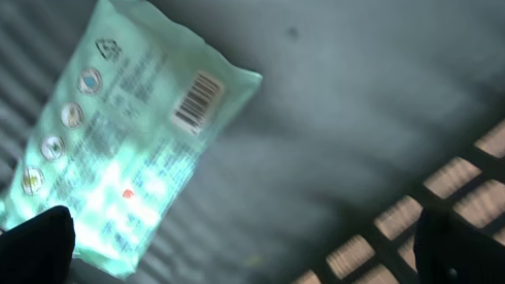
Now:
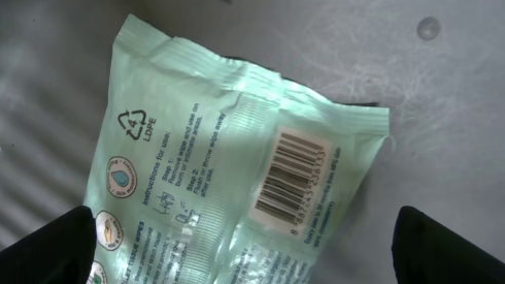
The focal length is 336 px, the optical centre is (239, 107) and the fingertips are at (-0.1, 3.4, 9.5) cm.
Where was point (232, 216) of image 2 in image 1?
[159, 117]
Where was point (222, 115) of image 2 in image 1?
[165, 55]
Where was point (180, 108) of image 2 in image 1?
[140, 45]
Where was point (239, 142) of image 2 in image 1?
[173, 73]
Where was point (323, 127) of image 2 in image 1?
[222, 76]
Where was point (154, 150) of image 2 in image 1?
[117, 68]
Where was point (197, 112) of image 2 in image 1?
[150, 50]
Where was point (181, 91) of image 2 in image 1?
[142, 35]
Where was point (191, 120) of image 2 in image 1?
[146, 54]
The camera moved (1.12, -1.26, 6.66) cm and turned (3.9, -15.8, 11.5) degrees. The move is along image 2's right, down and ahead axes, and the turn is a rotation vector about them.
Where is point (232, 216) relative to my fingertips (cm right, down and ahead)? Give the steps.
Match in image 1: (159, 117)
Lens distortion: small
Without the rotation = (159, 117) rotated by (-3.9, 15.8, -11.5) degrees = (258, 146)
Disparity in y = 146 - 216 = -70 px
Pixels from centre = 146 - 107 = 39 px
Depth = (focal length · move down - pixels from centre · move ahead) / disparity = (336 · (-1.26) - 39 · 6.66) / (-70) = (-423.36 - 259.74) / (-70) = -683.1 / (-70) = 9.8 cm
Right of the camera = (x - centre x) · depth / focal length = (232 - 239) · 9.8 / 336 = -0.2 cm
Down from the camera = (y - centre y) · depth / focal length = (216 - 107) · 9.8 / 336 = 3.2 cm
From the fingertips = (right, down, depth) - fingertips = (-0.2, 3.2, 9.8) - (-0.1, 3.4, 9.5) = (-0.1, -0.2, 0.3) cm
Between the fingers? yes
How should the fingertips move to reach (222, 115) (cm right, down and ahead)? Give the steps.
Match in image 1: (165, 55)
Lens distortion: small
Without the rotation = (165, 55) rotated by (-3.9, 15.8, -11.5) degrees = (252, 85)
Disparity in x = 252 - 222 = 30 px
Pixels from centre = 252 - 239 = 13 px
Depth = (focal length · move right - pixels from centre · move ahead) / disparity = (336 · 1.12 - 13 · 6.66) / 30 = (376.32 - 86.58) / 30 = 289.74 / 30 = 9.7 cm
Right of the camera = (x - centre x) · depth / focal length = (222 - 239) · 9.7 / 336 = -0.5 cm
Down from the camera = (y - centre y) · depth / focal length = (115 - 107) · 9.7 / 336 = 0.2 cm
From the fingertips = (right, down, depth) - fingertips = (-0.5, 0.2, 9.7) - (-0.1, 3.4, 9.5) = (-0.4, -3.2, 0.2) cm
Between the fingers? no
